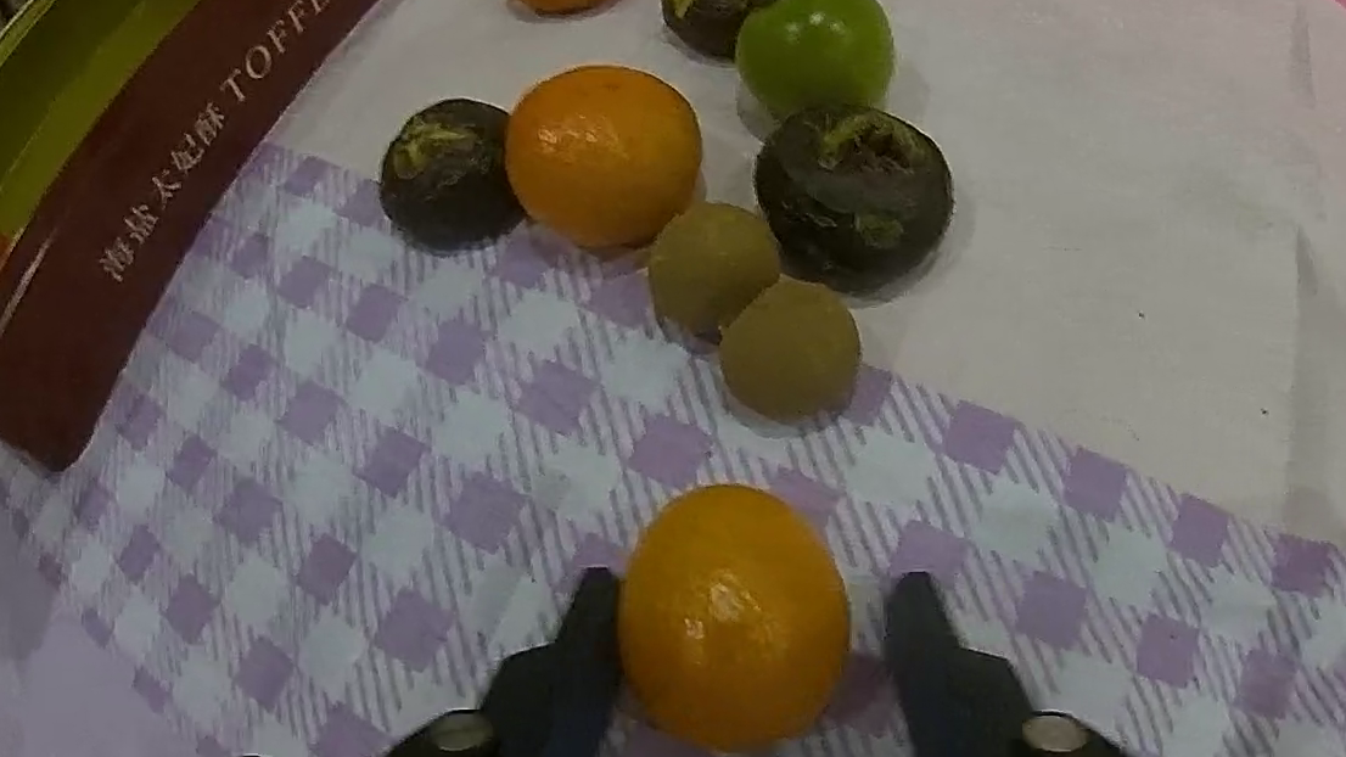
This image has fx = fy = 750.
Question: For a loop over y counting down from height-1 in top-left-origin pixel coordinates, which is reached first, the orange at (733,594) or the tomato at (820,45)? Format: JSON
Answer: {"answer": "the orange"}

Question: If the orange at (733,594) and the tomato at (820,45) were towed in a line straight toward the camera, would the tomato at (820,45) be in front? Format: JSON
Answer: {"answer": "no"}

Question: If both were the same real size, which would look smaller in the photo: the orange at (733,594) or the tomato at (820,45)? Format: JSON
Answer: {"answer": "the tomato"}

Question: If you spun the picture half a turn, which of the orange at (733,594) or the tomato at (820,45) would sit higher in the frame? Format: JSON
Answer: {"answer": "the orange"}

